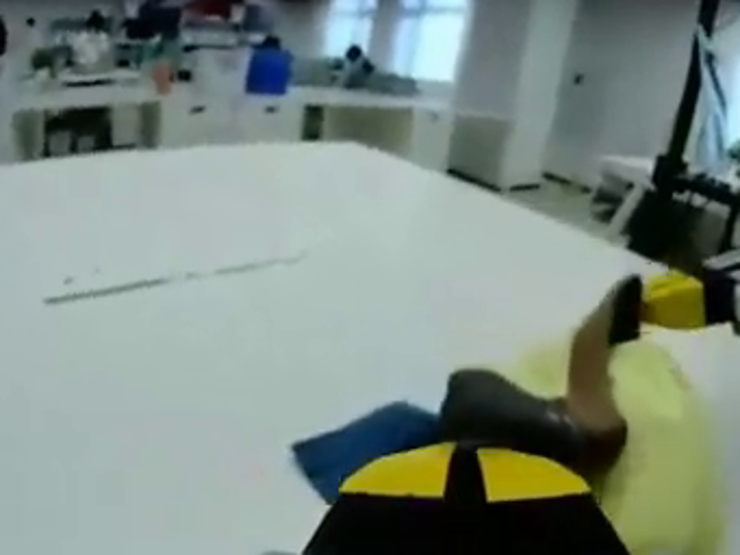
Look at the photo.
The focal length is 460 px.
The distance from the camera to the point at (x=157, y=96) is 2.01 m.
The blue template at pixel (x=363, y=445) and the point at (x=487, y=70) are 4.27 m apart.
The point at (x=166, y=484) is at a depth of 0.21 m.
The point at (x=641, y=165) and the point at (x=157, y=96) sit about 2.41 m from each other.
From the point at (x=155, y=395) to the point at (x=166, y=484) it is 0.07 m.
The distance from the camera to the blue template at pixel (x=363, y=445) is 0.25 m.
